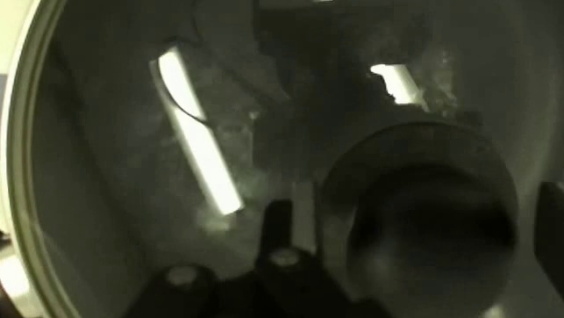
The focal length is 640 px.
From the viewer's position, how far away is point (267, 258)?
0.12 meters

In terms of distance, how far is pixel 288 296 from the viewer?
0.11m

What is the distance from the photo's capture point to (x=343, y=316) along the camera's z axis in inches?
3.91

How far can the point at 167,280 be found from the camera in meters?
0.11

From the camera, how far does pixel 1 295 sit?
22.5cm

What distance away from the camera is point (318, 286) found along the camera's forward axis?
0.12 metres

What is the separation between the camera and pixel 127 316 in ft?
0.35

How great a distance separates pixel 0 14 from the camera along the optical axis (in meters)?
0.29
